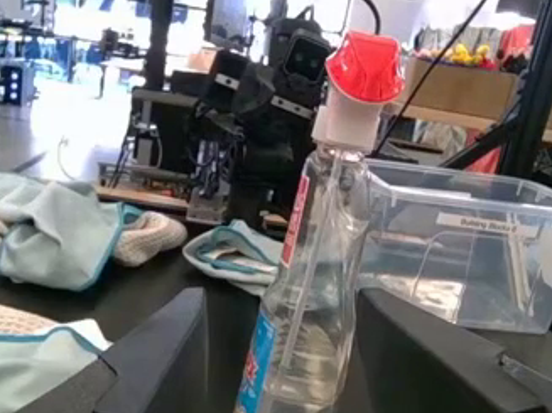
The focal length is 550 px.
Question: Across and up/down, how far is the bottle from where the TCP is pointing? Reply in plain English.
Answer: The move is 2.4cm to the right and 9.1cm down.

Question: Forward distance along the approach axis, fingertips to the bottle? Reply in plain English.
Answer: 14.4cm in the pointing direction.

